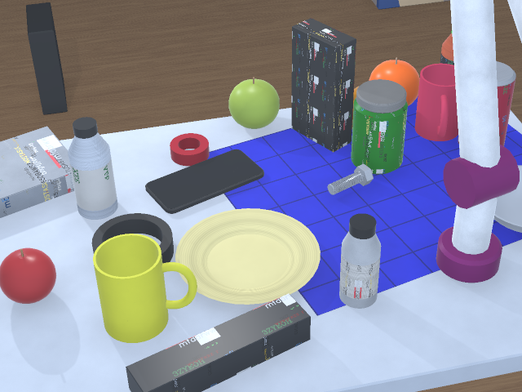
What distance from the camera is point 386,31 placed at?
10.452ft

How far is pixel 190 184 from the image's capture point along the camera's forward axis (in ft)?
4.122

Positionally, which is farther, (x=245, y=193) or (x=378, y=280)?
(x=245, y=193)

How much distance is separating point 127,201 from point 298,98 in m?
0.292

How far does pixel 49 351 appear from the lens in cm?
102.9

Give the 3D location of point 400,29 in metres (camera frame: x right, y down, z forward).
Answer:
(0.487, -0.578, 3.193)

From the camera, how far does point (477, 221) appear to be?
3.483 feet

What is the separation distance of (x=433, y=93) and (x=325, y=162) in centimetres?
18.0

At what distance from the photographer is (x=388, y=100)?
1.216 metres

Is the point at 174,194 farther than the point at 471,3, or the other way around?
the point at 174,194

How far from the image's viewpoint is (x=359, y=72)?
2.967 meters

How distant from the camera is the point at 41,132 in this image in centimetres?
132.8

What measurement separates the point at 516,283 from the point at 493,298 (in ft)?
0.136

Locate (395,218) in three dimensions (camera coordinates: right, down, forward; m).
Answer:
(0.176, 0.029, 1.204)

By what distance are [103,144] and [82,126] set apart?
3.8cm

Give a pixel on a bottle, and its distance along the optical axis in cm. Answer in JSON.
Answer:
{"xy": [91, 171], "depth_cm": 116.6}

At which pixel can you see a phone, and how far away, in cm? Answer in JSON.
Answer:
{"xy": [204, 180], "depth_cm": 126.3}

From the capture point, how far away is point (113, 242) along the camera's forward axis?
3.387ft

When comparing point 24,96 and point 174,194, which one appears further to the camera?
point 24,96
